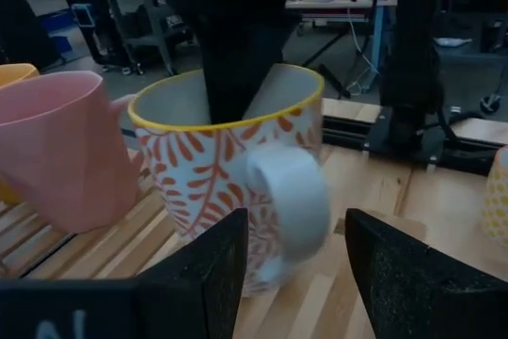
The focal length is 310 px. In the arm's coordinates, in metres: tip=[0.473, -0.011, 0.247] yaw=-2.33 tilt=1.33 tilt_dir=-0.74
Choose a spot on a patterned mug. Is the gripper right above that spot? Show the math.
Patterned mug: at (230, 169)
Where the gripper would land: (302, 225)
Error right in the image ≈ -0.025 m
Error up in the image ≈ 0.009 m
Image right, in the arm's axes = (cos(yaw), sin(yaw)) = (cos(-2.33), sin(-2.33)) = (-0.688, -0.725)
Image up, in the arm's axes = (-sin(yaw), cos(yaw)) = (0.725, -0.688)
Move = error right * image right + error up * image up = -0.025 * (-0.688, -0.725) + 0.009 * (0.725, -0.688) = (0.024, 0.012) m
Target = tip + move = (0.473, -0.011) + (0.024, 0.012) = (0.497, 0.001) m
Length of the move = sqrt(0.024^2 + 0.012^2) = 0.027 m
Lined up (within 0.02 m)? 0.027 >= 0.02, so no
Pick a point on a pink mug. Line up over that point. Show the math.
Pink mug: at (52, 146)
Where the gripper would land: (302, 225)
Error right in the image ≈ -0.144 m
Error up in the image ≈ 0.077 m
Image right, in the arm's axes = (cos(yaw), sin(yaw)) = (cos(-2.33), sin(-2.33)) = (-0.688, -0.725)
Image up, in the arm's axes = (-sin(yaw), cos(yaw)) = (0.725, -0.688)
Move = error right * image right + error up * image up = -0.144 * (-0.688, -0.725) + 0.077 * (0.725, -0.688) = (0.155, 0.051) m
Target = tip + move = (0.473, -0.011) + (0.155, 0.051) = (0.628, 0.040) m
Length of the move = sqrt(0.155^2 + 0.051^2) = 0.163 m
Lined up to begin with (within 0.02 m)? 0.163 >= 0.02, so no
